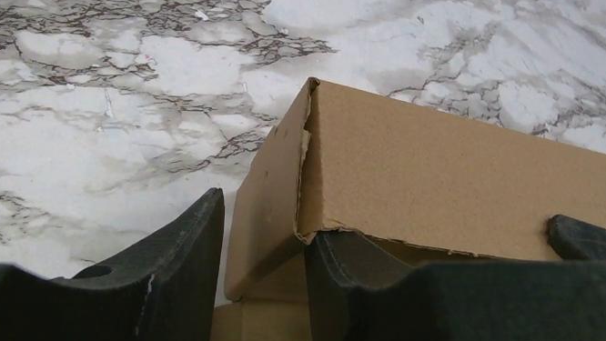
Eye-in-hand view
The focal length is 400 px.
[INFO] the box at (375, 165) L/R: right
